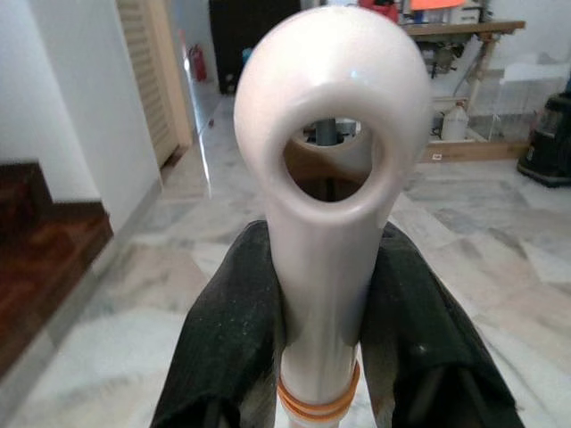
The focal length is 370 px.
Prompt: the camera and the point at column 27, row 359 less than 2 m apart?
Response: yes

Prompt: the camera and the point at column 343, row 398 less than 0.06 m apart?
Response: no

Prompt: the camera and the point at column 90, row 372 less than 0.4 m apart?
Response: no

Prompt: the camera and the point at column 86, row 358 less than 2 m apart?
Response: yes

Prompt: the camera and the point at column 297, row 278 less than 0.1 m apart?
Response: yes

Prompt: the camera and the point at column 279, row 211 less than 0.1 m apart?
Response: yes

